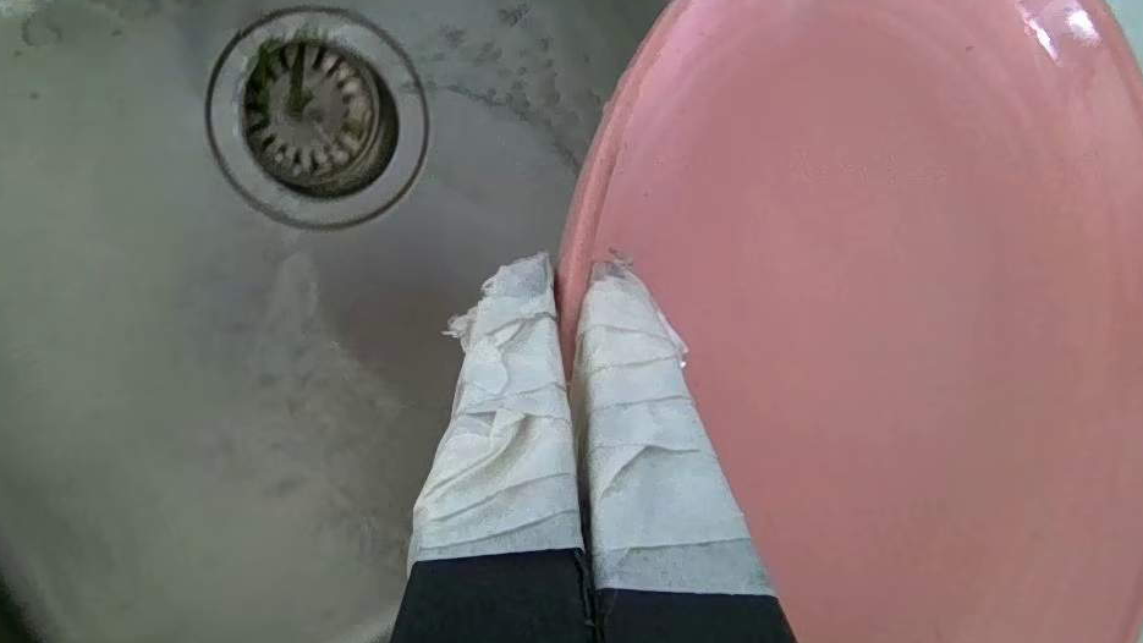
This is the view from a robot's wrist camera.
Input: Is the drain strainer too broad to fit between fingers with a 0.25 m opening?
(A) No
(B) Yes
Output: A
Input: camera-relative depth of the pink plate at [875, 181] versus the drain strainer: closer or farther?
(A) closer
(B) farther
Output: A
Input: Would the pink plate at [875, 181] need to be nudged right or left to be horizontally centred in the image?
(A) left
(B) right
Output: A
